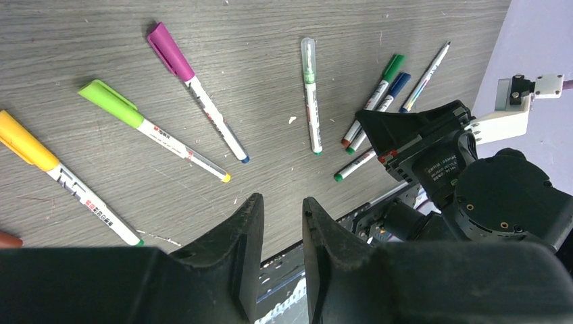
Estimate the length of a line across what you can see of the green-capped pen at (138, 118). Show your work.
Physical size ≈ 13.7 cm
Edges: (85, 85), (230, 175)
Apparent size = √((230 - 85)² + (175 - 85)²) = 171 px
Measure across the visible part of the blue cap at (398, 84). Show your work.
Physical size ≈ 3.9 cm
Edges: (390, 95), (407, 73)
Apparent size = √((407 - 390)² + (95 - 73)²) = 28 px
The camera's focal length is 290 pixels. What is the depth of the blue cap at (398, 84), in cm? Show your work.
Distance from the camera = focal length × physical size / apparent size = 290 × 3.9 / 28 = 40.4 cm
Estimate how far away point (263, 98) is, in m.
0.282
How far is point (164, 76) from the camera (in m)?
0.217
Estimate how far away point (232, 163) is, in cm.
29.0
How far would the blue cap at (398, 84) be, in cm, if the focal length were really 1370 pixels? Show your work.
Distance from the camera = focal length × physical size / apparent size = 1370 × 3.9 / 28 = 190.8 cm
